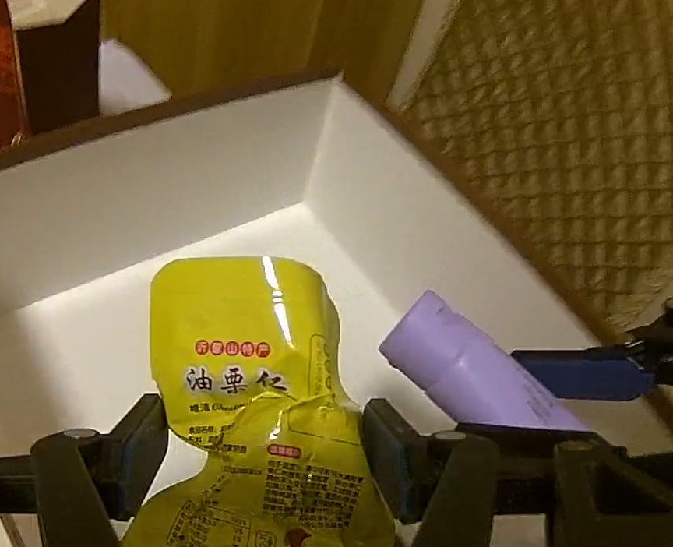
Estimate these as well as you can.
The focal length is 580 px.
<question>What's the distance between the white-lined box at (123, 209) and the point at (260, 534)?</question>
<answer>22 cm</answer>
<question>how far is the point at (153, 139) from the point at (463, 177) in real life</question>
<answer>16 cm</answer>
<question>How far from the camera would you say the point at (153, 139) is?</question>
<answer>27 cm</answer>
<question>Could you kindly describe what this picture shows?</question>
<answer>Dark gripper jaws are on either side of shiny yellow packaging with Chinese writing, above a white-lined box with a light purple tube at its right side and a quilted tan surface beyond.</answer>
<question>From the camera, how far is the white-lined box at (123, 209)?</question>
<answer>29 cm</answer>
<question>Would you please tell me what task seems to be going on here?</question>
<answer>A gripper seems to be picking up or putting down a yellow snack packet in a box.</answer>
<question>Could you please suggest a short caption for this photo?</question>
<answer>Gripper over an open box</answer>
